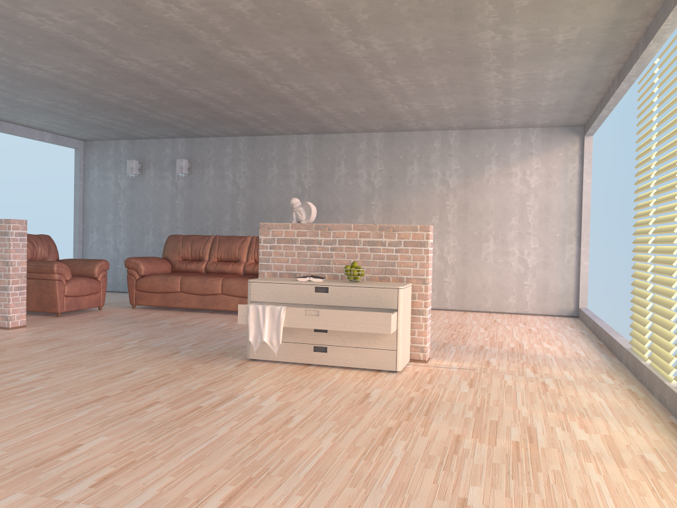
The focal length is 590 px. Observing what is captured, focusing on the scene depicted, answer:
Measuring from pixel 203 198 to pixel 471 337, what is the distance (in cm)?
503

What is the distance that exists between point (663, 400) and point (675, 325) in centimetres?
45

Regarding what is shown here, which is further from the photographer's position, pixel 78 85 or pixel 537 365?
pixel 78 85

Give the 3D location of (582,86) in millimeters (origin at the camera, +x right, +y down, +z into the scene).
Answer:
(2371, -1620, 5691)

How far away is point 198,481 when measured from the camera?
221 cm

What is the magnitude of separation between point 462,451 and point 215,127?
6642mm

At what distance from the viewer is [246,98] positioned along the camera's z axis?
21.3ft

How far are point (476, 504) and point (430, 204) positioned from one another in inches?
247

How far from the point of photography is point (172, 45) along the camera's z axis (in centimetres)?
476

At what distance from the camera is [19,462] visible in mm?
2352

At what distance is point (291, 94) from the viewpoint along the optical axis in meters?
6.27

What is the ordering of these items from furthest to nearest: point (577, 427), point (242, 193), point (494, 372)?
point (242, 193) > point (494, 372) > point (577, 427)

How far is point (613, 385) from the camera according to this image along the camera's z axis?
391 cm

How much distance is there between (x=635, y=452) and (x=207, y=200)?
24.5 ft

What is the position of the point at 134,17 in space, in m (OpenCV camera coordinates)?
(-1.45, -1.68, 4.16)

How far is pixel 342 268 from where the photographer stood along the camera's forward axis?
4.44 m

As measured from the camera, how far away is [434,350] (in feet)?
16.5

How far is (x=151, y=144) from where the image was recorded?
367 inches

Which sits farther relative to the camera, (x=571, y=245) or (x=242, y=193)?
(x=242, y=193)

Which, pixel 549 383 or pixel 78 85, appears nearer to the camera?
pixel 549 383

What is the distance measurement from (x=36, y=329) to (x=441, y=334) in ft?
13.0

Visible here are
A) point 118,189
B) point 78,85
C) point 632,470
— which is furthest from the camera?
point 118,189

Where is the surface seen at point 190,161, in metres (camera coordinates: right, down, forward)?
(-2.30, -1.45, 9.13)
